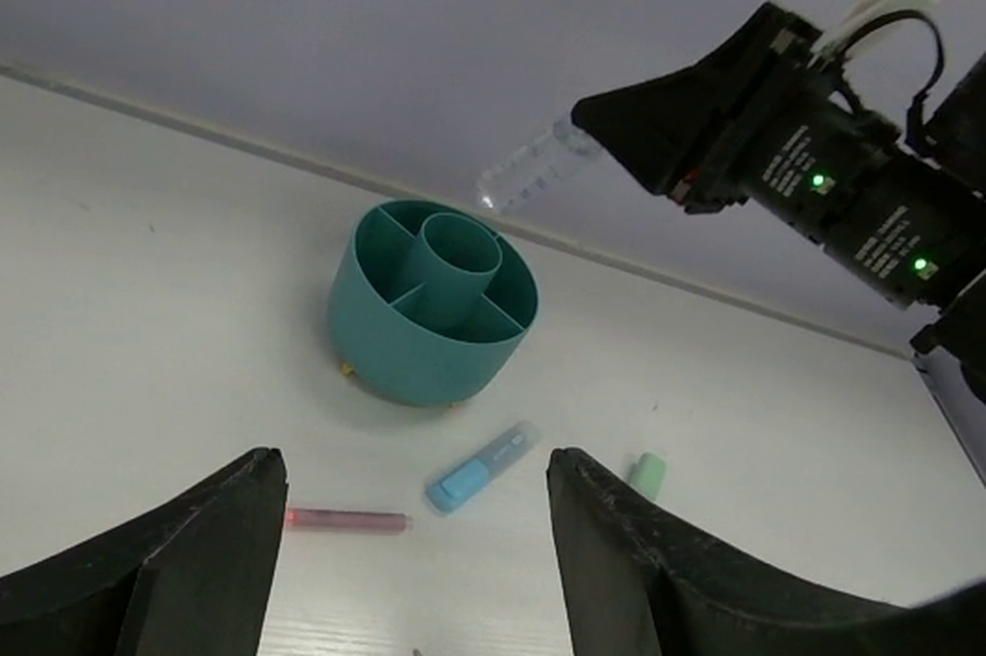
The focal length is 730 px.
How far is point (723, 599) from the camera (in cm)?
7.1
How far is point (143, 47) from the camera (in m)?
0.641
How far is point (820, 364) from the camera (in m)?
0.845
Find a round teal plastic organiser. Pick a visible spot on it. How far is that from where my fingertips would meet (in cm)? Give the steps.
Where the fingertips would meet: pixel (414, 460), depth: about 14.9 cm
Round teal plastic organiser: pixel (401, 343), depth: about 49.5 cm
Ahead = object depth - fingertip depth = 49.5 - 14.9 = 34.6 cm
Right of the fingertips: about -2.2 cm
Down from the fingertips: about -4.2 cm
Total distance = sqrt(ahead^2 + right^2 + down^2) = sqrt(34.6^2 + (-2.2)^2 + (-4.2)^2) = 34.9 cm
